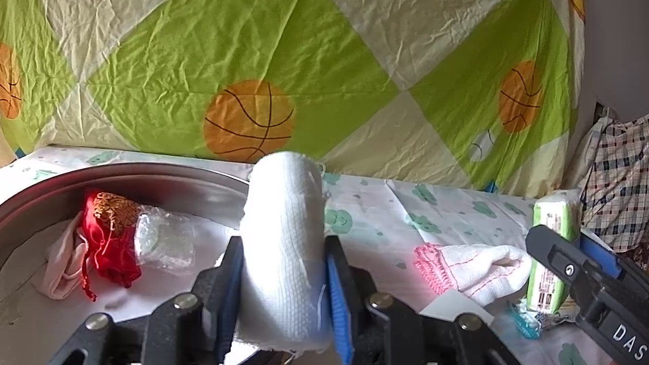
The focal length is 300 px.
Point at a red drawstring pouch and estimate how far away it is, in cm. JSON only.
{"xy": [109, 224], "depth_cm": 22.3}
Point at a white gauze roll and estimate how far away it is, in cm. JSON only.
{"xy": [285, 305], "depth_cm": 8.8}
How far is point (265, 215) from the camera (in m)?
0.109
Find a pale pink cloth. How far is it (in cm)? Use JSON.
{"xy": [66, 255], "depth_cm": 18.9}
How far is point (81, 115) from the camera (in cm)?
45.1
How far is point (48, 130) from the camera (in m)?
0.461
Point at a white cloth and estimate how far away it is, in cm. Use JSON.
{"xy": [488, 273], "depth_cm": 21.5}
